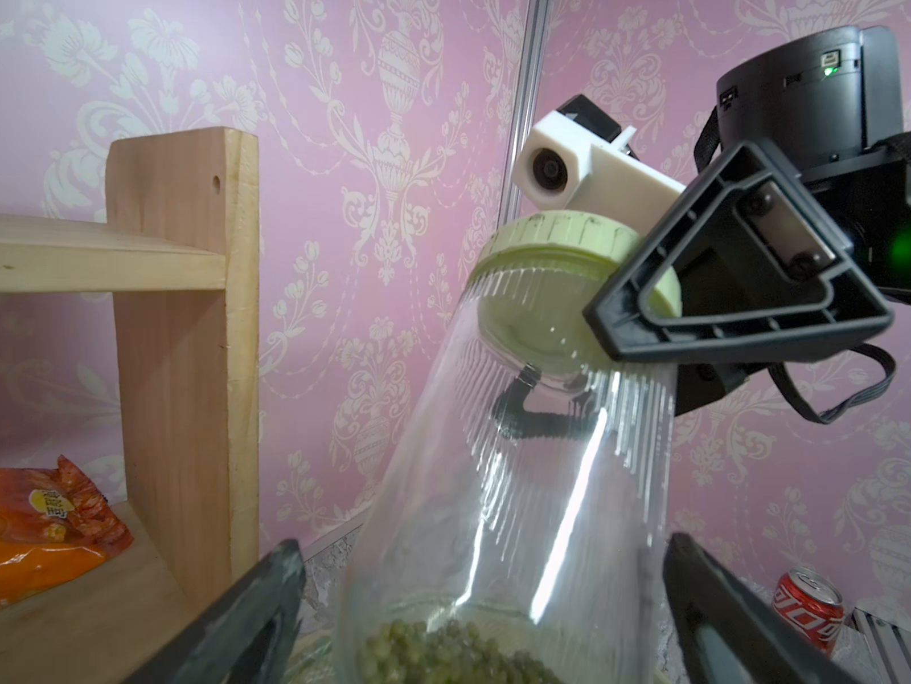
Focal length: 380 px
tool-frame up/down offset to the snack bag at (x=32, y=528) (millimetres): down: 121
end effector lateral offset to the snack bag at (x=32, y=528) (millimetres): left: 284
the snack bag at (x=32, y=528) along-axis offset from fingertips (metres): 0.100
